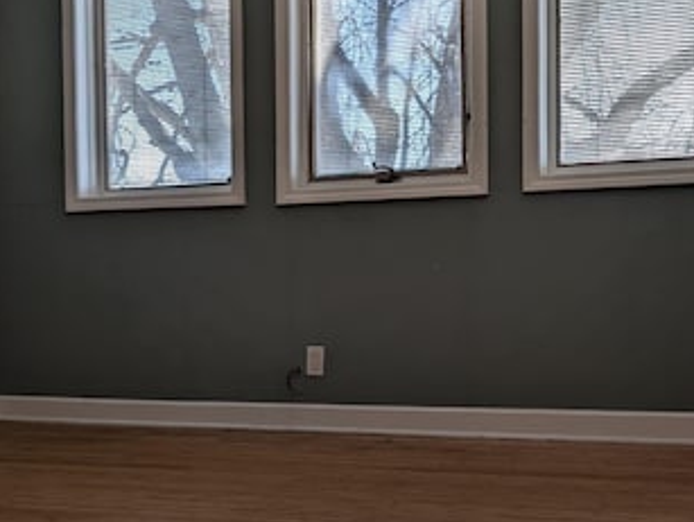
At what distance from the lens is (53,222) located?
433 cm

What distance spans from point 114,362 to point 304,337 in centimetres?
88

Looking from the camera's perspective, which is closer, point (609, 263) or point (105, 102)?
point (609, 263)

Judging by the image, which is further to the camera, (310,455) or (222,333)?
(222,333)

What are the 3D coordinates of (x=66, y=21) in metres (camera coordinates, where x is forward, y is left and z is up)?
(4.35, 1.24, 1.05)

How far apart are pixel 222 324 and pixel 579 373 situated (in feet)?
4.77

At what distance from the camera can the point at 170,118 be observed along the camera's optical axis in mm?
4304

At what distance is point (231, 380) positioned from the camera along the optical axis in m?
4.03

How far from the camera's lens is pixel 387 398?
3865 millimetres

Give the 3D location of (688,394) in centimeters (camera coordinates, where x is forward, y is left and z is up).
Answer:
(358, -123, -49)

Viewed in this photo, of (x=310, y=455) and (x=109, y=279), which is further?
(x=109, y=279)

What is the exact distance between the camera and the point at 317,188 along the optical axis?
400cm

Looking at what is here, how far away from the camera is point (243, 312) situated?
4048 millimetres

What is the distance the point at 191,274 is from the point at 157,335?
1.00 feet

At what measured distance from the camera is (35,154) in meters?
4.38

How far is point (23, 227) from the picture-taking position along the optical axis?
14.3ft

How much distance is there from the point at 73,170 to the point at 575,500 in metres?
2.75

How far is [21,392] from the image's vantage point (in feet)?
14.2

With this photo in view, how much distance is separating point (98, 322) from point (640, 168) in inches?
91.1

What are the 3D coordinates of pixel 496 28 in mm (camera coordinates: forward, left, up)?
(3840, -559, 874)

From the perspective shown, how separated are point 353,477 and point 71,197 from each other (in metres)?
2.14
